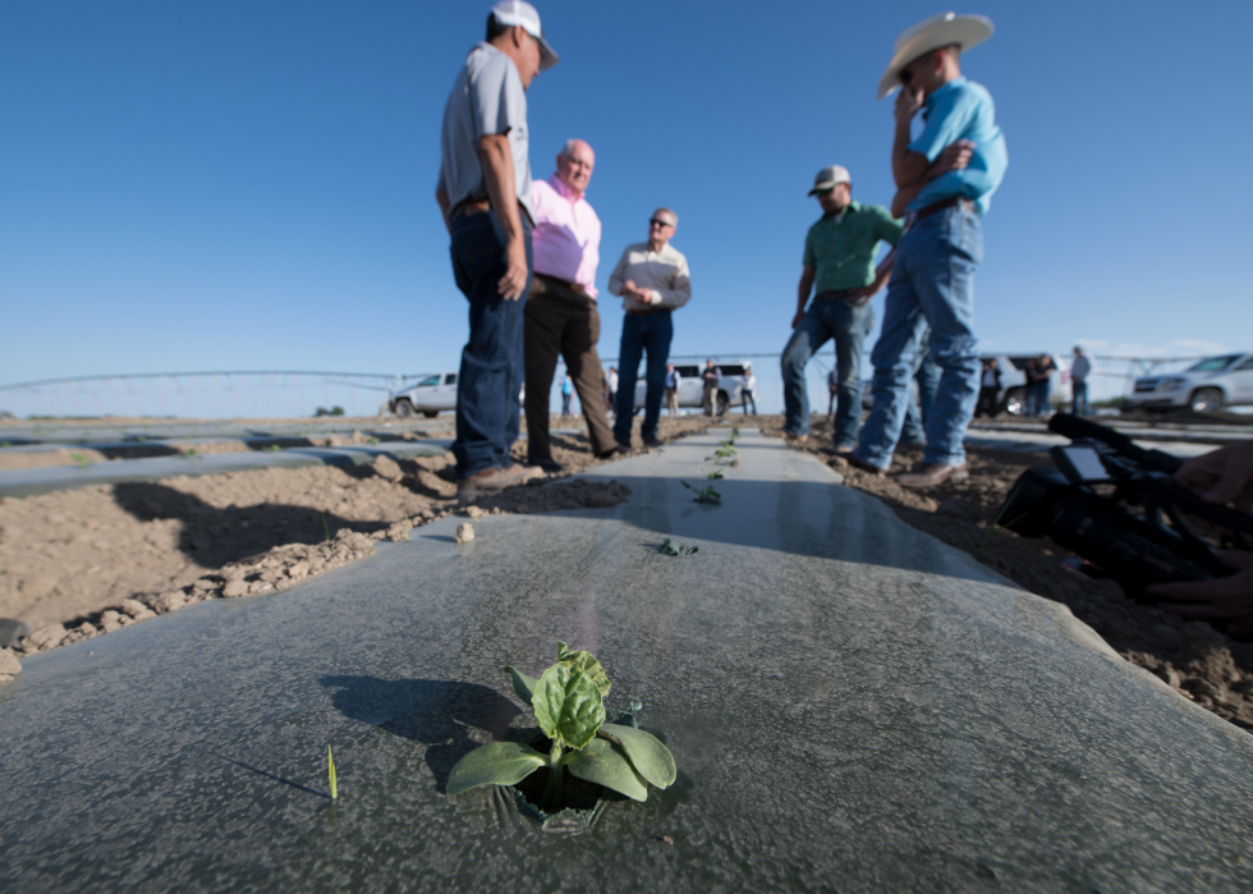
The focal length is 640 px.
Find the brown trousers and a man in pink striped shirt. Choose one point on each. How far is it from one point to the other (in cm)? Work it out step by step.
Brown trousers: pixel (578, 349), depth ≈ 368.5 cm
Man in pink striped shirt: pixel (564, 303), depth ≈ 348.2 cm
Gap in the image plane ≈ 22.8 cm
Depth gap = 368.5 - 348.2 = 20.3 cm
Straight-line distance = sqrt(gap in the image plane^2 + depth gap^2) = sqrt(22.8^2 + 20.3^2) = 30.5 cm
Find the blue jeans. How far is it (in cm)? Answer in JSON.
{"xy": [489, 344], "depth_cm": 252.8}
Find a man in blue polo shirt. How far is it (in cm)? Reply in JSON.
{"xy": [933, 243], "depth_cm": 279.4}
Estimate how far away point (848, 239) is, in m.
4.094
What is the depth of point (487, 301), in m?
2.524
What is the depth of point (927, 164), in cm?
278.9
